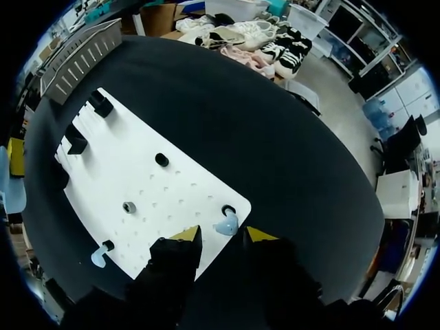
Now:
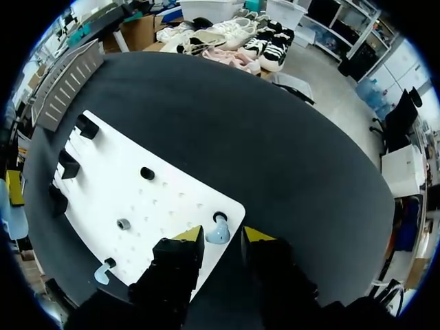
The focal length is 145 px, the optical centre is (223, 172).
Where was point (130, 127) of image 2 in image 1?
[146, 112]
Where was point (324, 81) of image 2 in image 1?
[333, 94]
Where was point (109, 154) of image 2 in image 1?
[122, 135]
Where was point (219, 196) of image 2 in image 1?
[229, 190]
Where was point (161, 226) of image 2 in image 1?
[169, 213]
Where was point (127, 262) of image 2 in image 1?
[127, 246]
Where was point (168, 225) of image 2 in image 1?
[176, 213]
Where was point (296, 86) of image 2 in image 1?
[305, 95]
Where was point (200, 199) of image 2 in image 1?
[211, 191]
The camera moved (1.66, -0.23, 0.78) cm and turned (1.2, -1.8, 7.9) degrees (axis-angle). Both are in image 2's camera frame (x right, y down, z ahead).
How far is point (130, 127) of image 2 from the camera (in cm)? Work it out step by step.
Same point in image 1: (146, 112)
Lens distortion: too large to triangulate
Depth ≈ 15.0 cm
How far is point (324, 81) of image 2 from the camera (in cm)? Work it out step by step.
Same point in image 1: (333, 94)
Lens distortion: too large to triangulate
Depth ≈ 123.0 cm
